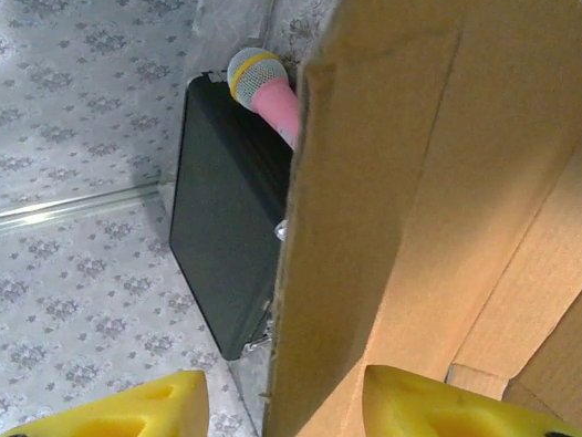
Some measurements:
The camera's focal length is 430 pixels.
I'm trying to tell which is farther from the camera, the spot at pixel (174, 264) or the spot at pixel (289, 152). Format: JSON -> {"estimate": "spot at pixel (174, 264)"}
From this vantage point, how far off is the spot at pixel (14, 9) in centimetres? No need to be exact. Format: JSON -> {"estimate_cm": 43}
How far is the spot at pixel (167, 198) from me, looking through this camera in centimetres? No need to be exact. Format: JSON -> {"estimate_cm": 81}
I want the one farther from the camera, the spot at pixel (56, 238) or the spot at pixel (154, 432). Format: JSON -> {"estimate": "spot at pixel (56, 238)"}
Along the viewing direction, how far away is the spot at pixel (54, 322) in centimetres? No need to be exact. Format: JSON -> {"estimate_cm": 71}
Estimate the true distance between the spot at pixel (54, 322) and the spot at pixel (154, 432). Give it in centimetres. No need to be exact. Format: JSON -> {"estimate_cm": 76}
